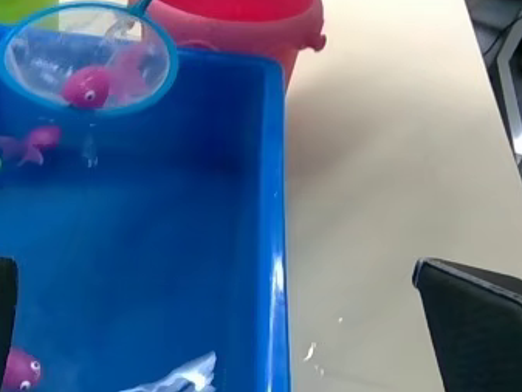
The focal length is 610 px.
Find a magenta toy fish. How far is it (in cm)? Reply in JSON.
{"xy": [24, 371], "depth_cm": 23.4}
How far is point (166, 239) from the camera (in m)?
0.30
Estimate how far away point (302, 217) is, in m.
0.34
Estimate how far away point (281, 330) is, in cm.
18.7
